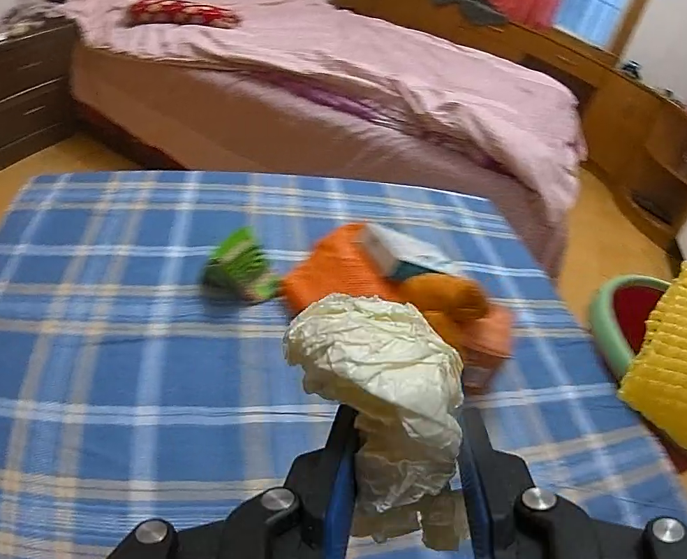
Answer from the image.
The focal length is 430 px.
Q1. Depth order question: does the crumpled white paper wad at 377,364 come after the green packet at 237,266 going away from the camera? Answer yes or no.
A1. No

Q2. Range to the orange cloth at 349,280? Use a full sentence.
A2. Along the camera's viewing axis, the orange cloth at 349,280 is 30.5 cm out.

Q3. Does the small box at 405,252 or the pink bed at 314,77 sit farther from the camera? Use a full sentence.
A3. Between the small box at 405,252 and the pink bed at 314,77, the one lying at greater depth is the pink bed.

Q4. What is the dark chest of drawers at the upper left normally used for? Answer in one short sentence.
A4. It is used for storing clothes and other belongings.

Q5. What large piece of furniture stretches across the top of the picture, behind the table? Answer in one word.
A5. Bed

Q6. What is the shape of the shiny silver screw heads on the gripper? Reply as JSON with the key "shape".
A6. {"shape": "round"}

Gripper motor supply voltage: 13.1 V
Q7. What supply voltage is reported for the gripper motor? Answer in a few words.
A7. 13.1 V

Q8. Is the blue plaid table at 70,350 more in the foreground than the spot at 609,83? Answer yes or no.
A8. Yes

